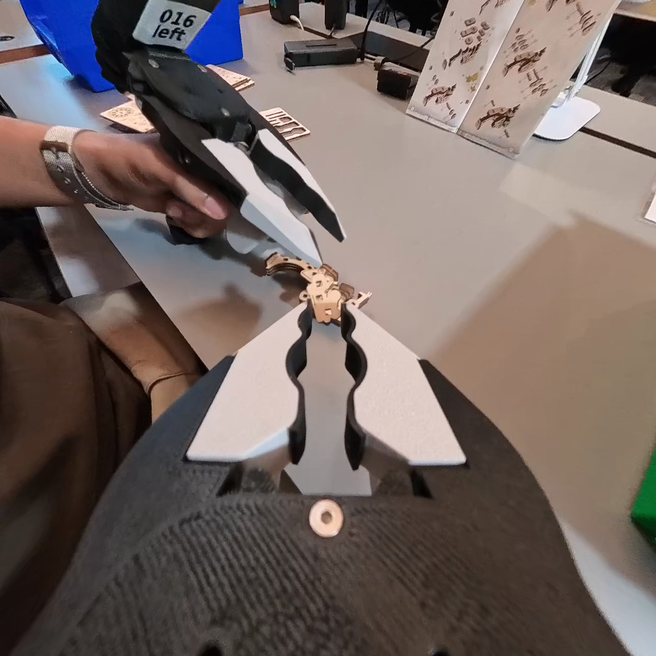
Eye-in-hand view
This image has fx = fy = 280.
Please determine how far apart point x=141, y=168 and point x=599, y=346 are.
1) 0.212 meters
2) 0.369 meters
2) 0.369 meters
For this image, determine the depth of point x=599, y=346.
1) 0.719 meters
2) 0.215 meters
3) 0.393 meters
2) 0.215 meters
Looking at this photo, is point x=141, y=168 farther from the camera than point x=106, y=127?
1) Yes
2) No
2) No
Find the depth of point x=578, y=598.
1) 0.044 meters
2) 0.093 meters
1) 0.044 meters
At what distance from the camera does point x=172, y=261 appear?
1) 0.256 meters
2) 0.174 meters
1) 0.256 meters
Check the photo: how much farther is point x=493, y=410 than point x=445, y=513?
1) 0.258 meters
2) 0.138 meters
2) 0.138 meters
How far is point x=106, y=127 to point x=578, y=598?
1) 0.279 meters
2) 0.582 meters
2) 0.582 meters
